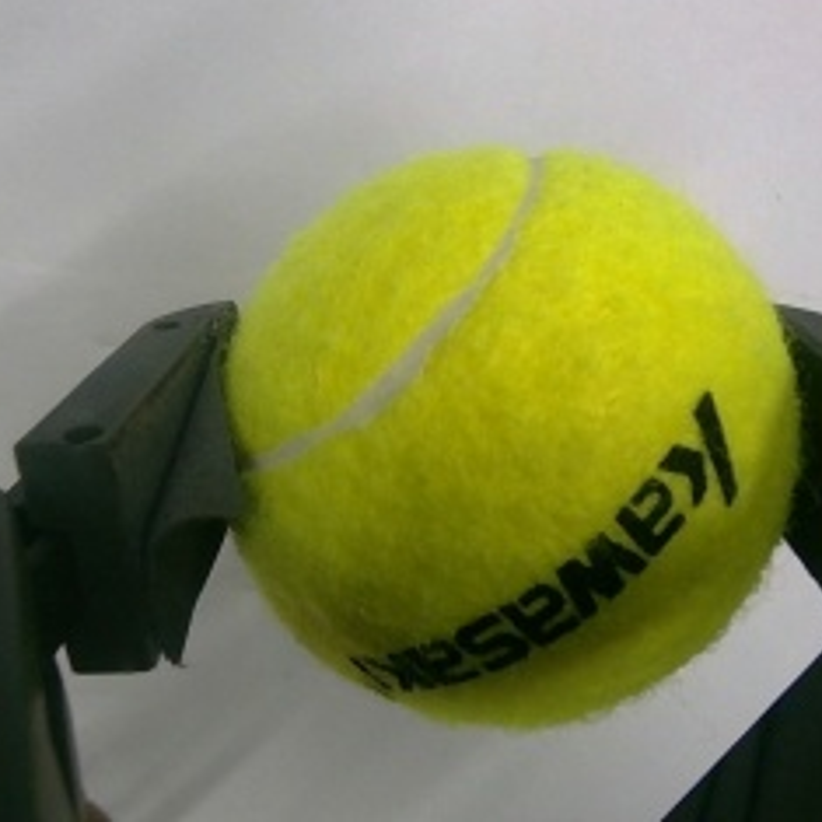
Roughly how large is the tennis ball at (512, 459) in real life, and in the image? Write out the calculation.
True size ≈ 5.5 cm
Opposite edges: (512, 152), (512, 725)
Apparent size = 725 - 152 = 573 px
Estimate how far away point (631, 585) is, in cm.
6.4
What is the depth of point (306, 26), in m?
0.152
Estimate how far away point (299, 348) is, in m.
0.068
